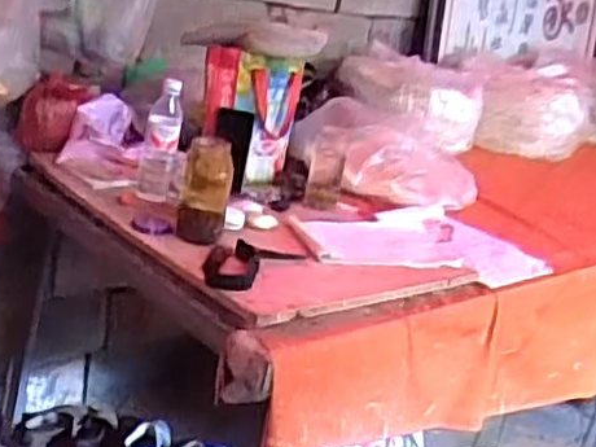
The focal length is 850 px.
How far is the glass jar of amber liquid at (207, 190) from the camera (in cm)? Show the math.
Edge pixels: (215, 137), (196, 244)
Physical size: about 18.6 cm
Size in pixels = sqrt((215 - 196)^2 + (244 - 137)^2) = 109 px
Distance from the camera = focal length * physical size / size in pixels = 850 * 18.6 / 109 = 145.0 cm
